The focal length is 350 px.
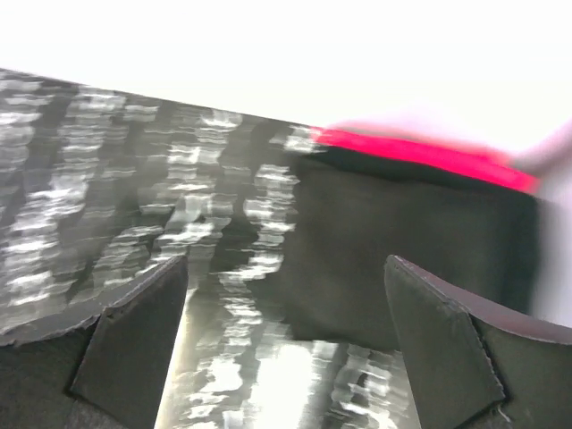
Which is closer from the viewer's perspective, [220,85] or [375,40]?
[375,40]

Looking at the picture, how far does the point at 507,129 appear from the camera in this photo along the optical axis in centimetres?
38.8

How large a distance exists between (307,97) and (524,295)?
33.4 centimetres

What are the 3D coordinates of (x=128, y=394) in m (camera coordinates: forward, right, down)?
(0.094, -0.044, 0.048)

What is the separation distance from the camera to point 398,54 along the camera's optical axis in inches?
12.85

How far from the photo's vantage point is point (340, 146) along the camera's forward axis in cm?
41.6

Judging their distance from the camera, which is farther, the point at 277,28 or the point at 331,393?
the point at 331,393

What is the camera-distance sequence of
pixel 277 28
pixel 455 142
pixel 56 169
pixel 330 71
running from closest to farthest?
pixel 277 28
pixel 330 71
pixel 455 142
pixel 56 169

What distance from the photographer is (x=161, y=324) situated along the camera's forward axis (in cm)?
11.8

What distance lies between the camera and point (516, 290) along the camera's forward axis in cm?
37.1

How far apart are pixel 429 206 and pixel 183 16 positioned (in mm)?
333

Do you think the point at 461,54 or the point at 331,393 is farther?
the point at 331,393

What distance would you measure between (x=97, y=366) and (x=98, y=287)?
18.18 inches

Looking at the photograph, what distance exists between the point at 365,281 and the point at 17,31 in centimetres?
56.6

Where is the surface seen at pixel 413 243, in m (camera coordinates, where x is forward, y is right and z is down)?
(0.391, 0.138, 0.028)

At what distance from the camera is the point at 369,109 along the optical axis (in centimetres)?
42.9

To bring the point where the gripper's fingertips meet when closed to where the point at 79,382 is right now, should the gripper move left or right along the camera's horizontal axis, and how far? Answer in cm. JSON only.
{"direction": "left", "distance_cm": 4.2}

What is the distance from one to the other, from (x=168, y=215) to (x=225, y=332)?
18.0cm

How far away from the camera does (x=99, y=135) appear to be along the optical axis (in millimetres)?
542

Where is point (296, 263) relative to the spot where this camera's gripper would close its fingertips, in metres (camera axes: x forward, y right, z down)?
(0.252, 0.009, 0.032)

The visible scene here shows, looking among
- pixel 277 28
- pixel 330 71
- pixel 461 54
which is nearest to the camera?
pixel 461 54

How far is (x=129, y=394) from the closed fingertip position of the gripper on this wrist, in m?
0.075

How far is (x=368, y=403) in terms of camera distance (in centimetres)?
40.5

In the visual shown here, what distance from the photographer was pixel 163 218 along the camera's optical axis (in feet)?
1.621

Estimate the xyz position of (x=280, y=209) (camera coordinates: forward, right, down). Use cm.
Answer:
(47.6, -1.3, -1.2)

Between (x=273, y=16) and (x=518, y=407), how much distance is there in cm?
34.4

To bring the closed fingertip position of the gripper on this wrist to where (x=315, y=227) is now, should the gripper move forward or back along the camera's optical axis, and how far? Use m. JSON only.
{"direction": "forward", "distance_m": 0.257}
